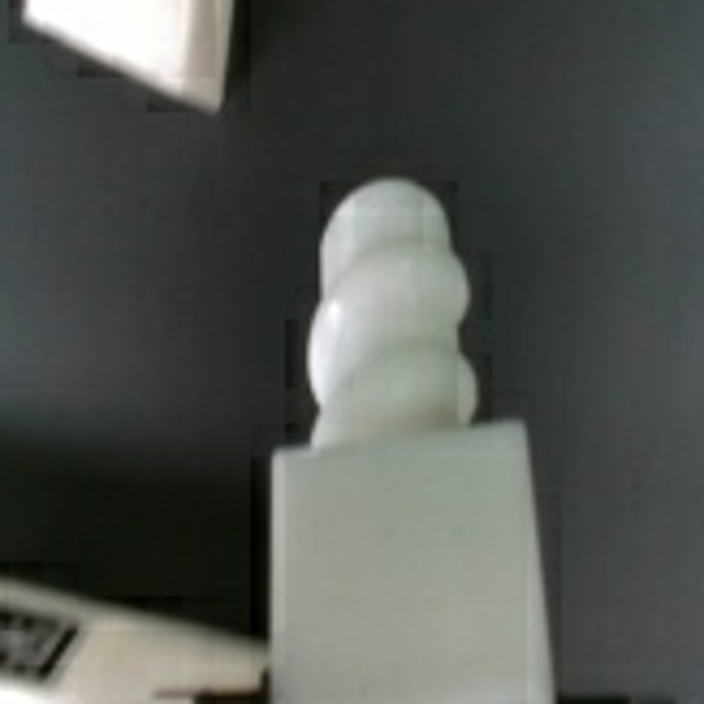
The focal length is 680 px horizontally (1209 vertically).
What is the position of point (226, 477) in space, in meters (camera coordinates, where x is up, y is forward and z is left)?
(-0.017, 0.166, 0.031)

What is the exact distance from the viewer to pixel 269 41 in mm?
157

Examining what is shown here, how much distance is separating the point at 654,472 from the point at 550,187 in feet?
0.152

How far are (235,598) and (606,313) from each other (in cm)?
9.8

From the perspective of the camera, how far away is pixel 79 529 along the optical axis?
168mm

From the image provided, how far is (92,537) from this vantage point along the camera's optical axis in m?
0.168

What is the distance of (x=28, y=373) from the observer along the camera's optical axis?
16.6 centimetres

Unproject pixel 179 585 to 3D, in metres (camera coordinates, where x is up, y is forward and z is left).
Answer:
(-0.032, 0.168, 0.043)

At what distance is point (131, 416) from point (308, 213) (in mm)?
51

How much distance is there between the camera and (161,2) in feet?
0.413

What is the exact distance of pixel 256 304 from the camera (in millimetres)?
163

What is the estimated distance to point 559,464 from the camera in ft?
0.537

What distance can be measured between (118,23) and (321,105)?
1.88 inches

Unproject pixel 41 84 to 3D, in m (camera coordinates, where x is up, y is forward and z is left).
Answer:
(0.035, 0.160, 0.072)

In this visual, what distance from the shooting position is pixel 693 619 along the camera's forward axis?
166 mm

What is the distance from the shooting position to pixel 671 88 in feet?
0.509

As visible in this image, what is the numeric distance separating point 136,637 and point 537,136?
4.51 inches
